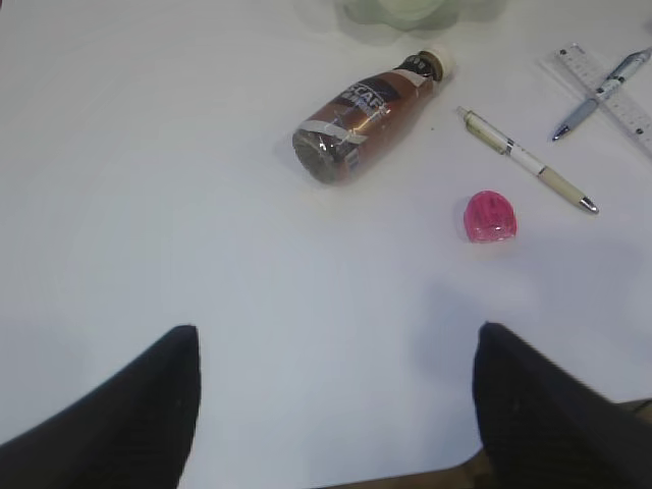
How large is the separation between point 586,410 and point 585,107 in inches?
17.30

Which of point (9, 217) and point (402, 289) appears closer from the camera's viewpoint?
point (402, 289)

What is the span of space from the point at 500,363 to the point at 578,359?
0.310 meters

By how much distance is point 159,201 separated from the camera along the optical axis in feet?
1.467

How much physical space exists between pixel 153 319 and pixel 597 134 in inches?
16.17

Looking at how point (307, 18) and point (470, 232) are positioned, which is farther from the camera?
point (307, 18)

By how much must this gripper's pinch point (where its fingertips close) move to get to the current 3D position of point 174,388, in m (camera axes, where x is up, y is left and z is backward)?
(-0.001, 0.033, 0.018)

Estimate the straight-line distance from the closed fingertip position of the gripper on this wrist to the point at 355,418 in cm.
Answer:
26.1

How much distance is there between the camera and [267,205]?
0.439 metres

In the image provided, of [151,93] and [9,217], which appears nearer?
[9,217]

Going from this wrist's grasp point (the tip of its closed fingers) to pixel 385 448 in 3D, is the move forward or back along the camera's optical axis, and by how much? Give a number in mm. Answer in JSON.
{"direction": "forward", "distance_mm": 228}

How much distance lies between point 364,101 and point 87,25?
0.343m

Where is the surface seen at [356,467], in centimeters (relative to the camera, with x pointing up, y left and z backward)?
(-16.4, -2.0, -34.5)

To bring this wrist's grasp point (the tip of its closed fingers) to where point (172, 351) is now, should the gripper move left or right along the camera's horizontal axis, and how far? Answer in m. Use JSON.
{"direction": "left", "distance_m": 0.033}

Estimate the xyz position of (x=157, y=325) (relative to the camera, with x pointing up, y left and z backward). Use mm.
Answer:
(-77, 134, -398)

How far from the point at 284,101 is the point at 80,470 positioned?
17.67 inches

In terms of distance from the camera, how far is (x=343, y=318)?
39.1cm

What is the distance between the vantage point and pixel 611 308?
1.250 ft

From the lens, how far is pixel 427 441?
1.146 feet

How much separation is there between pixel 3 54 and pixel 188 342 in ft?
1.875

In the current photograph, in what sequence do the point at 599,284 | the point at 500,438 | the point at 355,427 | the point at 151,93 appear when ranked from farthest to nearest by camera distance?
the point at 151,93 → the point at 599,284 → the point at 355,427 → the point at 500,438

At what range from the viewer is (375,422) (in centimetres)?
35.7

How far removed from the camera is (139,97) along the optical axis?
1.645 ft

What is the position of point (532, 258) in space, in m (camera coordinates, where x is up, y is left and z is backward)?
(-0.024, -0.164, -0.402)

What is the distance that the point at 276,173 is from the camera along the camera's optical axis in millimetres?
452

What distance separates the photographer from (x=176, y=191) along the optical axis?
451mm

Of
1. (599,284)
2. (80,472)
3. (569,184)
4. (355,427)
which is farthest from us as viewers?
(569,184)
